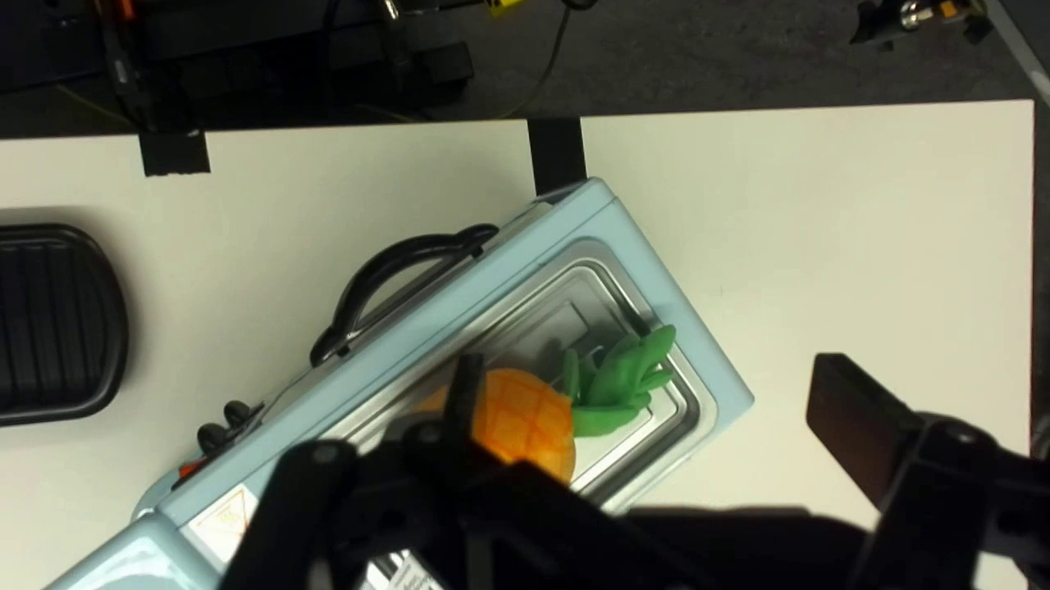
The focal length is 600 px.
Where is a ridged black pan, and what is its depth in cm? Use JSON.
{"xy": [62, 327], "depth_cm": 47.6}
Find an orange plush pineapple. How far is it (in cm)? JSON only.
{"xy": [529, 417], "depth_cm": 29.4}
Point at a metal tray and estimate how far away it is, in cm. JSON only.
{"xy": [550, 315], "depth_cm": 35.7}
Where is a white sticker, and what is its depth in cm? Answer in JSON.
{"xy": [222, 522], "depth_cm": 33.1}
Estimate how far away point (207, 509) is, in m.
0.330
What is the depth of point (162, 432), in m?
0.509
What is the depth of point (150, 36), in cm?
52.5
